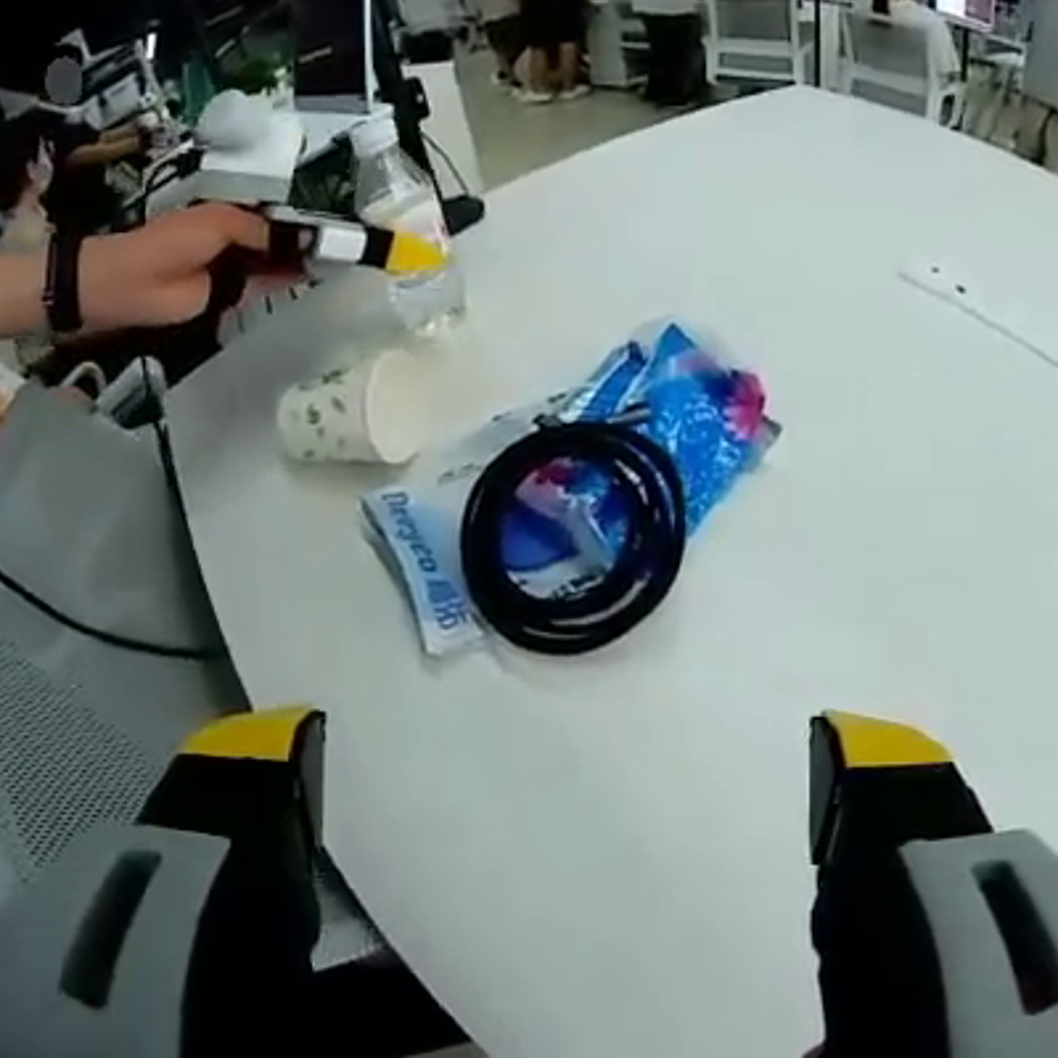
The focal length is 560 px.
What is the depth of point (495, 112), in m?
3.578
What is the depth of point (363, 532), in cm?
32.1
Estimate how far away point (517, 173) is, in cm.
257.6
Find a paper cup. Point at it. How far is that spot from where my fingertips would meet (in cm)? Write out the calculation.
Where the fingertips would meet: at (598, 681), depth: about 12.8 cm
Paper cup: at (363, 411), depth: about 31.0 cm
Forward = object depth - fingertip depth = 31.0 - 12.8 = 18.2 cm
Right of the fingertips: about -12.0 cm
Down from the fingertips: about -8.0 cm
Total distance = sqrt(forward^2 + right^2 + down^2) = sqrt(18.2^2 + (-12.0)^2 + (-8.0)^2) = 23.2 cm
